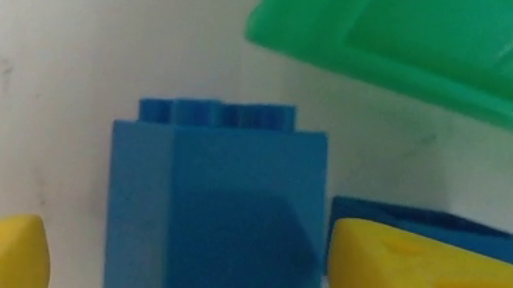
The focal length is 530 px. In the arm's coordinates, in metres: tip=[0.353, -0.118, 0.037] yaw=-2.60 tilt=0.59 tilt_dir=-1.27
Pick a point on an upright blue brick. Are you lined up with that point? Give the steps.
Upright blue brick: at (214, 230)
Spot straight below the gripper: (189, 244)
Gap right in the image ~ 0.003 m
Gap up in the image ~ 0.004 m
Image right, in the arm's axes = (cos(yaw), sin(yaw)) = (cos(-2.60), sin(-2.60)) = (-0.857, -0.516)
Image up, in the arm's axes = (-sin(yaw), cos(yaw)) = (0.516, -0.857)
Move = gap right * image right + gap up * image up = 0.003 * (-0.857, -0.516) + 0.004 * (0.516, -0.857) = (-0.001, -0.005) m
New position = tip + move = (0.353, -0.118) + (-0.001, -0.005) = (0.352, -0.123) m
Length of the move = sqrt((-0.001)**2 + (-0.005)**2) = 0.005 m
Lined up (within 0.02 m)? 0.005 < 0.02, so yes
